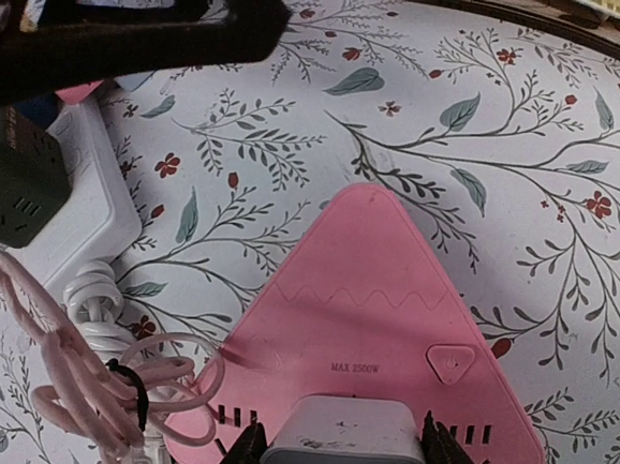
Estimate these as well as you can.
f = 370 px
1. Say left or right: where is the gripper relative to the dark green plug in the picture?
right
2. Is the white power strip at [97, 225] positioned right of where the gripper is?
nope
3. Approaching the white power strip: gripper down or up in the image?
up
